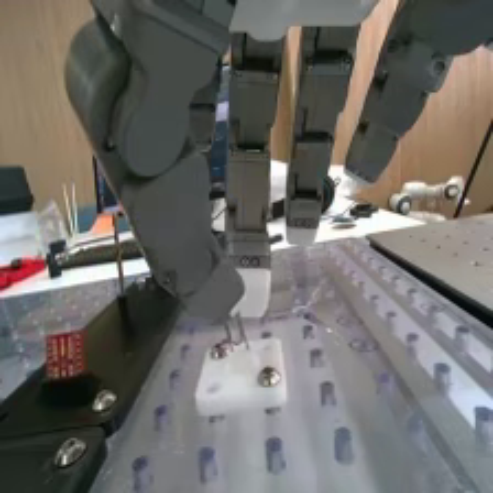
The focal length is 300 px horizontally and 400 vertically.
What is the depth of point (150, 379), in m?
0.161
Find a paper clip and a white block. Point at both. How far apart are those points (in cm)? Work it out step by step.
Paper clip: pixel (229, 331), depth ≈ 19.2 cm
White block: pixel (243, 388), depth ≈ 13.0 cm
Offset in the image plane ≈ 1.1 cm
Depth offset = 19.2 − 13.0 = 6.2 cm
Distance = √(offset in the image plane² + depth offset²) = √(1.1² + 6.2²) = 6.3 cm
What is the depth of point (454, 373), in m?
0.128
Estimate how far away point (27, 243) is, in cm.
118.9
